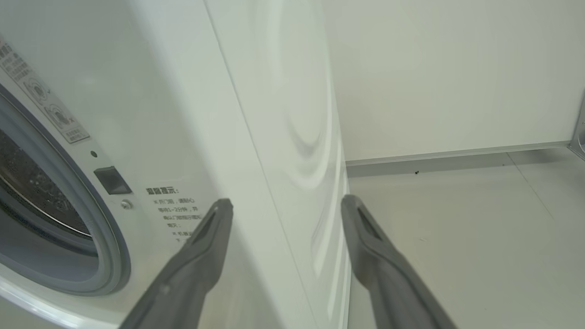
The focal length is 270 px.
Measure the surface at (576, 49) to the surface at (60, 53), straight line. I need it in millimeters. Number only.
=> 913
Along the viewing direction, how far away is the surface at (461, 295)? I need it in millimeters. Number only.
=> 527
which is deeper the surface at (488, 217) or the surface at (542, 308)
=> surface at (488, 217)
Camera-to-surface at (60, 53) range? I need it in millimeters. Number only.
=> 132
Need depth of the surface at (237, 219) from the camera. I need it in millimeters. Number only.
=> 169
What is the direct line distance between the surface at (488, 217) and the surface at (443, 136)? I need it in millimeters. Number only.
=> 238
